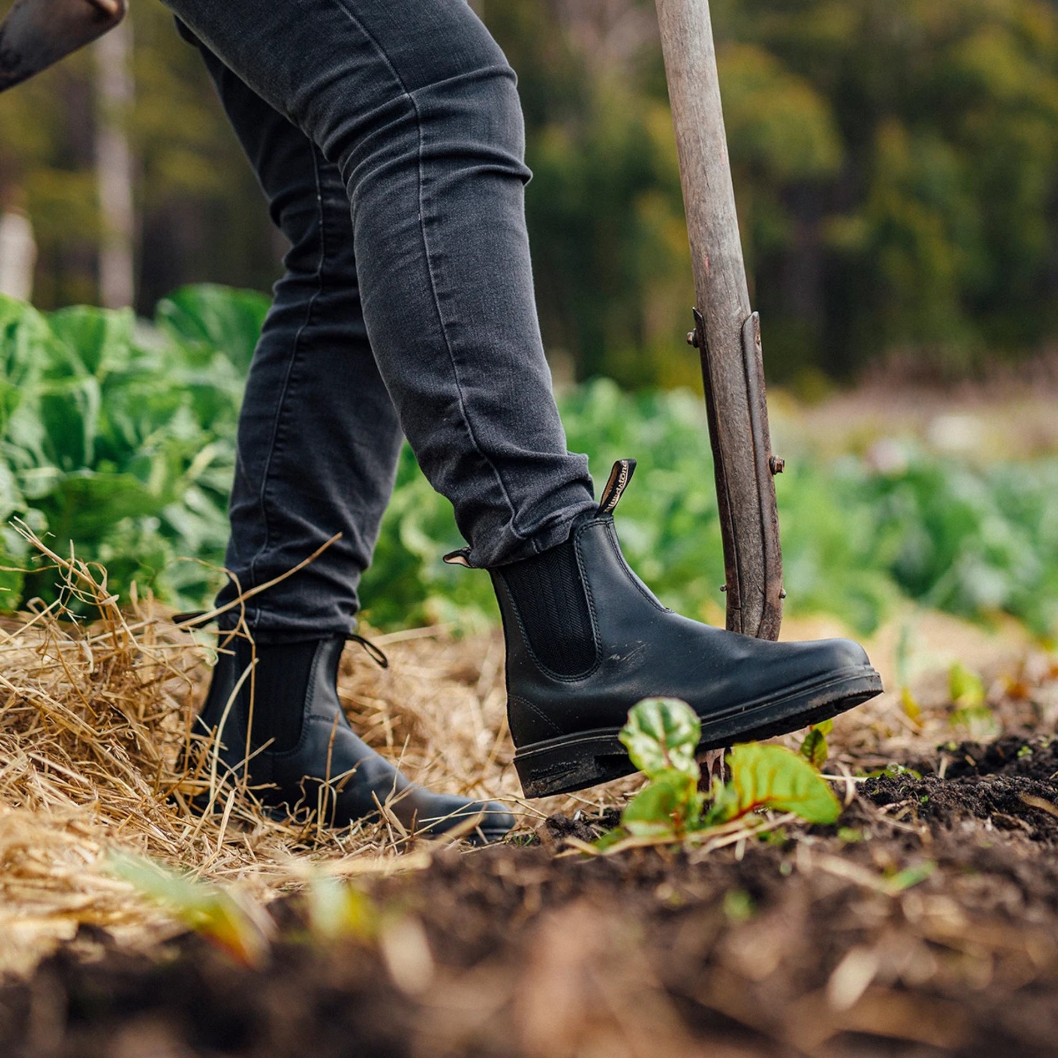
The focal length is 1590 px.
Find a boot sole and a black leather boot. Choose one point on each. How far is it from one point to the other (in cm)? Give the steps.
Boot sole: pixel (717, 732), depth ≈ 118.9 cm
Black leather boot: pixel (640, 658), depth ≈ 122.5 cm
Difference across the image ≈ 7.6 cm
Depth difference = 122.5 − 118.9 = 3.6 cm
Straight-line distance = √(difference across the image² + depth difference²) = √(7.6² + 3.6²) = 8.4 cm
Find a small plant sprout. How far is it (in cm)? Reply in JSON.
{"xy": [681, 795], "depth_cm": 107.2}
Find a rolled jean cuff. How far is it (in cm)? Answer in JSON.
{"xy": [531, 537], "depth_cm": 123.5}
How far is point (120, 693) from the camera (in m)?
1.435
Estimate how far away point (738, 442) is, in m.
1.308
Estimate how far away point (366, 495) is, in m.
1.492
